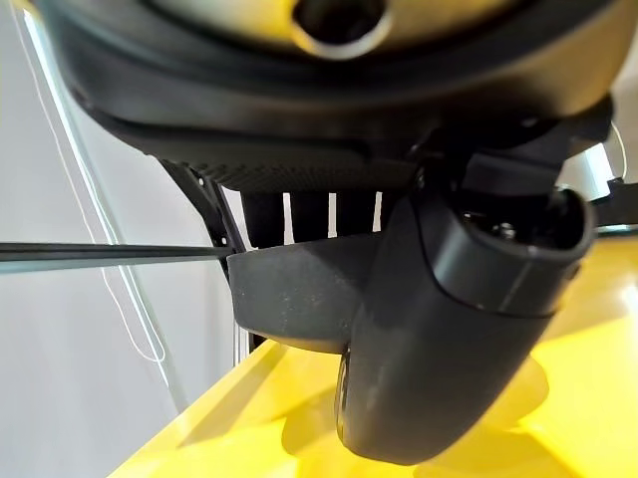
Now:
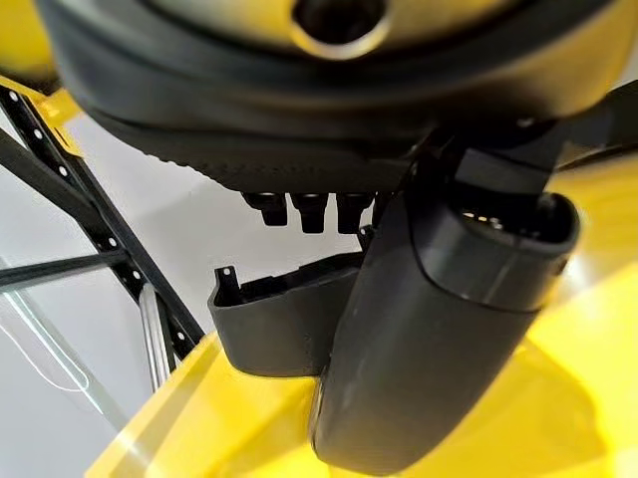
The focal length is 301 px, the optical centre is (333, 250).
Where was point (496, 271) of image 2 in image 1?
on the gripper
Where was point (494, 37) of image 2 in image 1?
on the gripper
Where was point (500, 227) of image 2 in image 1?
on the gripper
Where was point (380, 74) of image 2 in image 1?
on the gripper
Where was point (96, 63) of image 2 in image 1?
on the gripper
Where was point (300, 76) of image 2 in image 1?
on the gripper
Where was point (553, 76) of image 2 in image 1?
on the gripper
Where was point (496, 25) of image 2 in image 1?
on the gripper
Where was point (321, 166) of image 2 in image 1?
on the gripper
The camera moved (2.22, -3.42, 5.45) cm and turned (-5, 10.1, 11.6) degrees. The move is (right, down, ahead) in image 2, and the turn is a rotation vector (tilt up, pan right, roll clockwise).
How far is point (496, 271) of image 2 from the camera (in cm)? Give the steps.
Same point in image 1: it moves with the camera, so can't triangulate
Depth by eye: about 5.3 cm
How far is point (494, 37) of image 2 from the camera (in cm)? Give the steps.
Same point in image 1: it moves with the camera, so can't triangulate
Depth by eye: about 4.4 cm
